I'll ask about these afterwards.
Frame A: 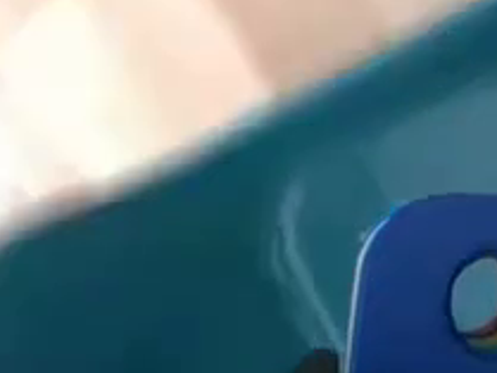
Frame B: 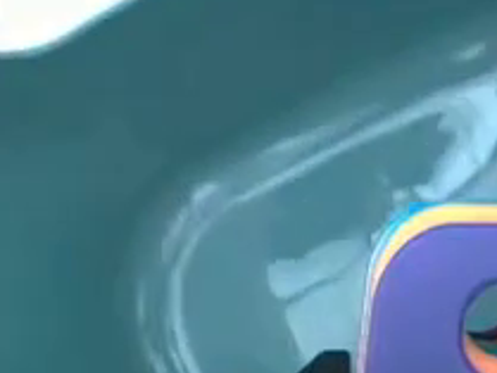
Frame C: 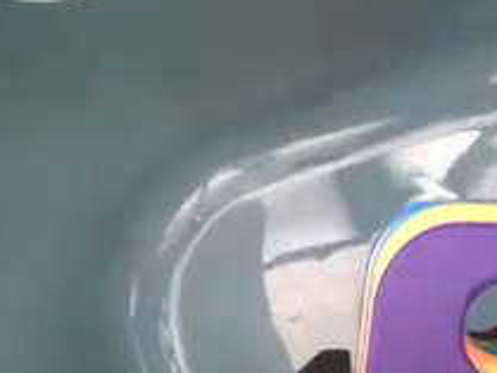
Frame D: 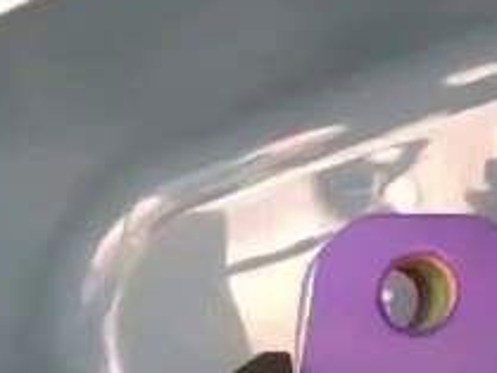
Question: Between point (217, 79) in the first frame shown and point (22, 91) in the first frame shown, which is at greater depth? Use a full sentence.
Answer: Between point (22, 91) in the first frame shown and point (217, 79) in the first frame shown, the one that lies farther from the camera is point (22, 91) in the first frame shown.

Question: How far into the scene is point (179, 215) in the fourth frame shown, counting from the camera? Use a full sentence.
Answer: Point (179, 215) in the fourth frame shown has a depth from the camera of 17.8 cm.

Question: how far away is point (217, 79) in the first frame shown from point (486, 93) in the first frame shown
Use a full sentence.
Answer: The 3D distance between point (486, 93) in the first frame shown and point (217, 79) in the first frame shown comes to 9.5 cm.

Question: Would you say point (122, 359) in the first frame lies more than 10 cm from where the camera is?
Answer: yes

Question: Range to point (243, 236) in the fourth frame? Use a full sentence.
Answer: Looking through the camera, point (243, 236) in the fourth frame is about 17.4 cm away.

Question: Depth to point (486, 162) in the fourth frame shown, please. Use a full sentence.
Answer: The picture puts point (486, 162) in the fourth frame shown at a depth of 15.8 cm.

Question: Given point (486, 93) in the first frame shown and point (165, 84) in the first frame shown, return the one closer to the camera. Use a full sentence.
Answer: The nearer to the camera, of point (486, 93) in the first frame shown and point (165, 84) in the first frame shown, is point (486, 93) in the first frame shown.

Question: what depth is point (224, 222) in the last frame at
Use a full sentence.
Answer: In camera coordinates, point (224, 222) in the last frame has a depth of 17.5 cm.

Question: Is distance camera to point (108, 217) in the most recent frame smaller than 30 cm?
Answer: yes

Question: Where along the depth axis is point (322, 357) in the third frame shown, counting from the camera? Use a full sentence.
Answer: The distance between the camera and point (322, 357) in the third frame shown comes out to 10.0 cm.

